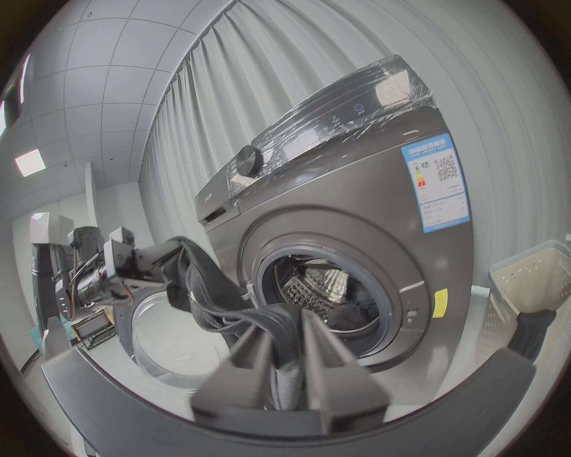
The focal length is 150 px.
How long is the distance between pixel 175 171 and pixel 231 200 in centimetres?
172.0

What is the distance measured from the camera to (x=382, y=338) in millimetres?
226

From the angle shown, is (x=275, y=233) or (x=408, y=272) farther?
(x=275, y=233)

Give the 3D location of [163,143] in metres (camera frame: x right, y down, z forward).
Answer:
(-1.640, -1.147, 1.577)

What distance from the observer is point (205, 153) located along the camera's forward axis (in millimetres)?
1120

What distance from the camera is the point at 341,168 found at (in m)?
0.19

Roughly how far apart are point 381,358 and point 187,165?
1816 millimetres

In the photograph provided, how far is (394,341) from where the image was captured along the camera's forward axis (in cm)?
21.7

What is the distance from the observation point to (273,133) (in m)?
0.24

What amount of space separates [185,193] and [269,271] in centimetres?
151.9

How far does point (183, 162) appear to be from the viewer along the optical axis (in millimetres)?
1323

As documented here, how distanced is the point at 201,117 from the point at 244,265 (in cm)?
143.2

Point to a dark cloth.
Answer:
[532, 333]

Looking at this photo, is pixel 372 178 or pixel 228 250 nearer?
pixel 372 178

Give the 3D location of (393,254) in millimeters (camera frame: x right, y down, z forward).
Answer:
(152, 36, 191)

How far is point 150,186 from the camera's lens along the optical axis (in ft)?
7.29

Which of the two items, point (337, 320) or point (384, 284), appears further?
point (337, 320)

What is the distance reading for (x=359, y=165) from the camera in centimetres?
17.8
